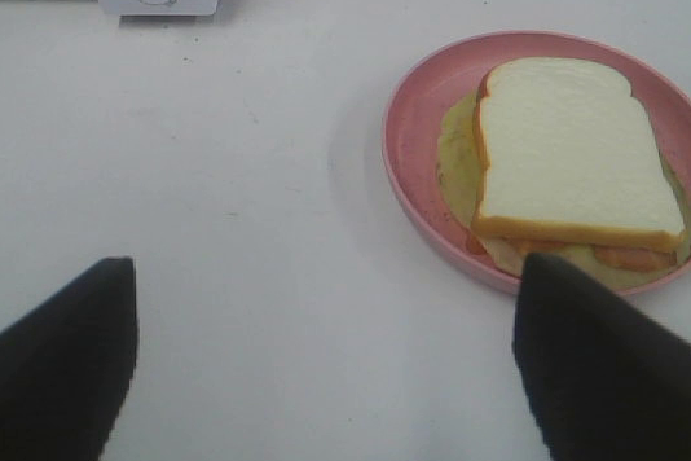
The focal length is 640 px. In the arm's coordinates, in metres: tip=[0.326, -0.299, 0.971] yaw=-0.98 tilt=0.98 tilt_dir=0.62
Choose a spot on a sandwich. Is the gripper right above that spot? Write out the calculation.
Sandwich: at (579, 166)
Going straight down, the gripper lands: below the image
Offset right in the image: about 0.143 m
Offset up in the image: about 0.158 m
Image right, in the arm's axes = (cos(yaw), sin(yaw)) = (cos(-0.98), sin(-0.98)) = (0.557, -0.830)
Image up, in the arm's axes = (-sin(yaw), cos(yaw)) = (0.830, 0.557)
Move = offset right * image right + offset up * image up = 0.143 * (0.557, -0.830) + 0.158 * (0.830, 0.557) = (0.211, -0.031) m
New position = tip + move = (0.326, -0.299) + (0.211, -0.031) = (0.537, -0.330) m
Distance to move = sqrt(0.211^2 + (-0.031)^2) = 0.213 m
Lined up (within 0.02 m)? 0.213 >= 0.02, so no
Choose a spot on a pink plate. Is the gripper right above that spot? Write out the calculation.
Pink plate: at (410, 127)
Going straight down, the gripper lands: below the image
Offset right in the image: about 0.056 m
Offset up in the image: about 0.222 m
Image right, in the arm's axes = (cos(yaw), sin(yaw)) = (cos(-0.98), sin(-0.98)) = (0.557, -0.830)
Image up, in the arm's axes = (-sin(yaw), cos(yaw)) = (0.830, 0.557)
Move = offset right * image right + offset up * image up = 0.056 * (0.557, -0.830) + 0.222 * (0.830, 0.557) = (0.215, 0.077) m
New position = tip + move = (0.326, -0.299) + (0.215, 0.077) = (0.541, -0.222) m
Distance to move = sqrt(0.215^2 + 0.077^2) = 0.228 m
Lined up (within 0.02 m)? 0.228 >= 0.02, so no
